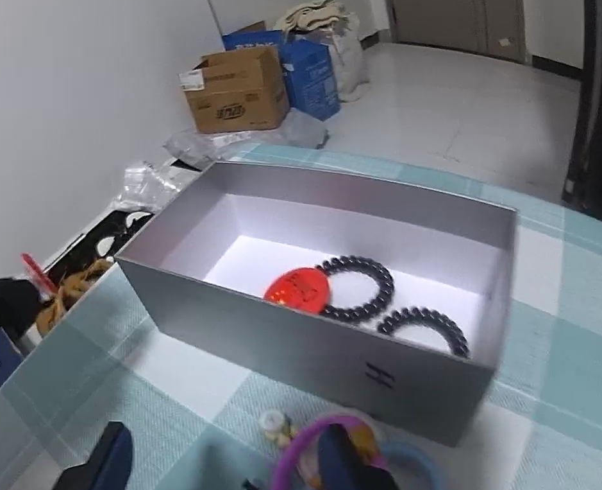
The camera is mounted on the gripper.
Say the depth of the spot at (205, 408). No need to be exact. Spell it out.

Seven inches

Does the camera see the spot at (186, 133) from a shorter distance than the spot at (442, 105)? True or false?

True

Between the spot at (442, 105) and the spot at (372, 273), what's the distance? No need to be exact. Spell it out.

Fifty-eight inches

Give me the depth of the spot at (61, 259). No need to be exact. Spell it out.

Thirty-seven inches

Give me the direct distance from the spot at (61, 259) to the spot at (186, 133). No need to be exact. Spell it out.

Twenty-two inches

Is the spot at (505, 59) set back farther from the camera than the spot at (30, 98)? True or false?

True

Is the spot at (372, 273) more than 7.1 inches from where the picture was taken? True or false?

True

